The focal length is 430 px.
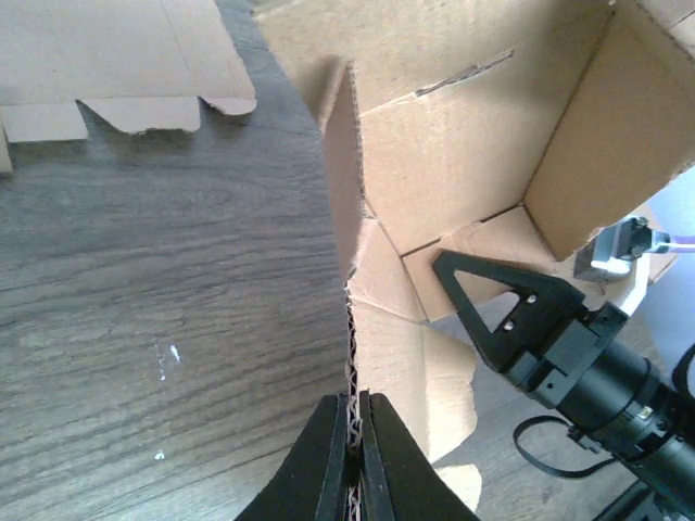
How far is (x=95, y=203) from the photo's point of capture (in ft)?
0.955

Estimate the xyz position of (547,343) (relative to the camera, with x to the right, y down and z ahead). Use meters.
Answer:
(0.107, 0.043, 0.231)

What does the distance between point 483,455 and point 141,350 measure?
0.303 meters

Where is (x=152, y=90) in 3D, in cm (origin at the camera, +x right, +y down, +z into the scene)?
(-16.0, -13.9, 33.8)

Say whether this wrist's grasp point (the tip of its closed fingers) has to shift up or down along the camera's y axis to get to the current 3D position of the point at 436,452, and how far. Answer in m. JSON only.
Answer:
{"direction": "down", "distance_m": 0.093}

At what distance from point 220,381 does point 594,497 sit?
1.330ft

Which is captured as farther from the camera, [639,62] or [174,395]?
[174,395]

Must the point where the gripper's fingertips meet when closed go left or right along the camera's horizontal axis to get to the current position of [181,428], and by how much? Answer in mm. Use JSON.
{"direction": "left", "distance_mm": 110}

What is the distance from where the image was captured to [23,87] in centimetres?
29.1

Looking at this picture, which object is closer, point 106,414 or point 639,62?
point 639,62

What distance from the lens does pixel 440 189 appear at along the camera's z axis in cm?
21.9

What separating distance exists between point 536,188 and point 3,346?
323 millimetres

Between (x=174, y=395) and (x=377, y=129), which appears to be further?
(x=174, y=395)

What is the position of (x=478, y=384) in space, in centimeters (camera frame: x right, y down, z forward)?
(12.1, 11.6, 40.8)

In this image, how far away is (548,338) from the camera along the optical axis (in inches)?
9.20

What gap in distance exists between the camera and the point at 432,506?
0.052 m

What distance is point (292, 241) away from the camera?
359 mm

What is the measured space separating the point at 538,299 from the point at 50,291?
297mm

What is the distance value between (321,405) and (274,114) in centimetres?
35.7

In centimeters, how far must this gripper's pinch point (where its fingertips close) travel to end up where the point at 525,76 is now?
13.6

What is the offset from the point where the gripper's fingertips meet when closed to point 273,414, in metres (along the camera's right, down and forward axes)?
(-0.057, 0.073, 0.209)

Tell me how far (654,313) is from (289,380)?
0.579 metres

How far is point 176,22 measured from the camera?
0.370m

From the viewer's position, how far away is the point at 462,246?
0.919ft

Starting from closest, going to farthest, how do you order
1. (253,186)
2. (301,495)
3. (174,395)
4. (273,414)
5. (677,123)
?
1. (301,495)
2. (677,123)
3. (174,395)
4. (273,414)
5. (253,186)

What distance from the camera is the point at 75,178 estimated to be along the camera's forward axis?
29.1 cm

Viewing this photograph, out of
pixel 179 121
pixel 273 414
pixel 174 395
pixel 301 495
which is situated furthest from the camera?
pixel 179 121
